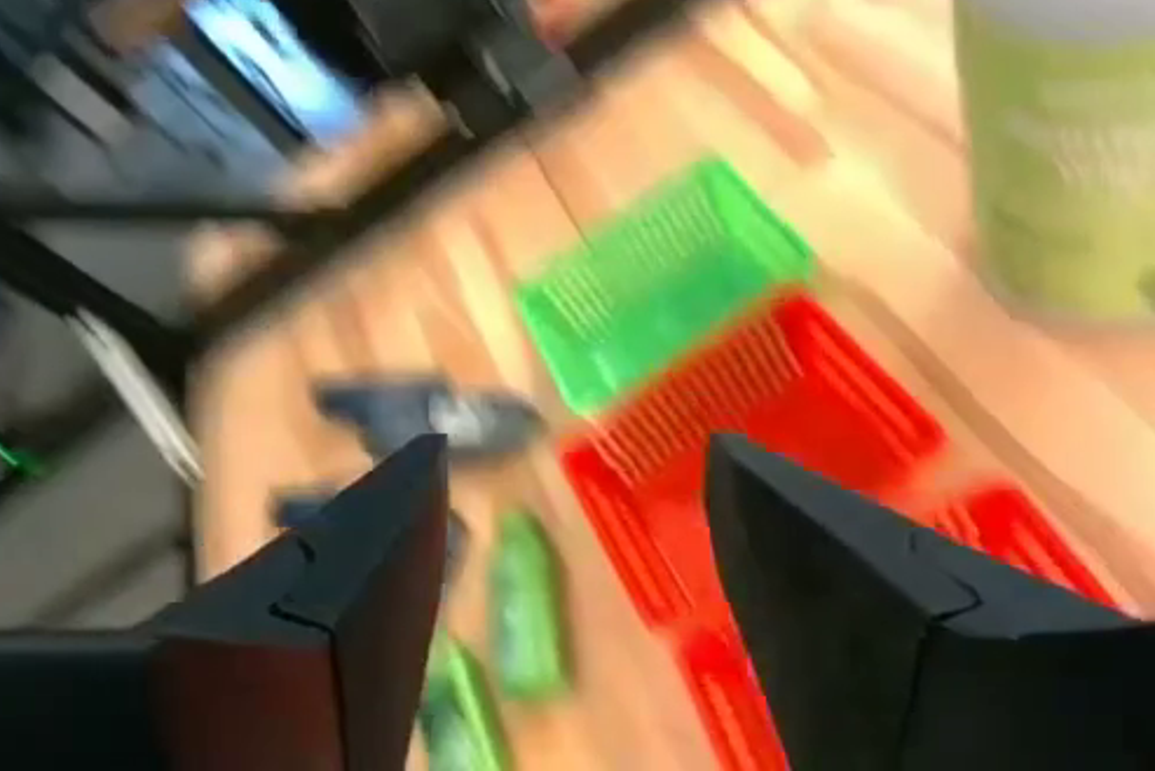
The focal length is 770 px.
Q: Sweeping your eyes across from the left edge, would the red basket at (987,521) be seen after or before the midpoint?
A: after
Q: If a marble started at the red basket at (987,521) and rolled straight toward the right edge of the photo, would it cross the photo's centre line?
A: no
